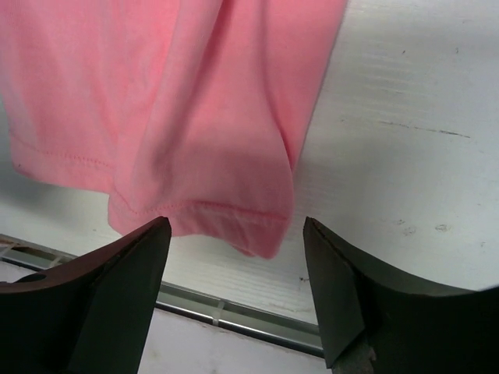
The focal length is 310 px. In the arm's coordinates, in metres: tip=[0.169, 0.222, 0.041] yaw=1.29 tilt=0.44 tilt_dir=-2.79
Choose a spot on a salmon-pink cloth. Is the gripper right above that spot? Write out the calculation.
Salmon-pink cloth: pixel (170, 107)
Spot straight below the gripper: (246, 207)
Offset right in the picture ≈ -0.037 m
Offset up in the picture ≈ 0.051 m
Picture right, in the arm's axes = (cos(yaw), sin(yaw)) = (cos(1.29), sin(1.29)) = (0.277, 0.961)
Picture up, in the arm's axes = (-sin(yaw), cos(yaw)) = (-0.961, 0.277)
Move = offset right × picture right + offset up × picture up = -0.037 × (0.277, 0.961) + 0.051 × (-0.961, 0.277) = (-0.059, -0.021) m
New position = tip + move = (0.169, 0.222) + (-0.059, -0.021) = (0.110, 0.201) m
Distance to move = √((-0.059)² + (-0.021)²) = 0.063 m
Lined up (within 0.02 m)? 0.063 ≥ 0.02, so no
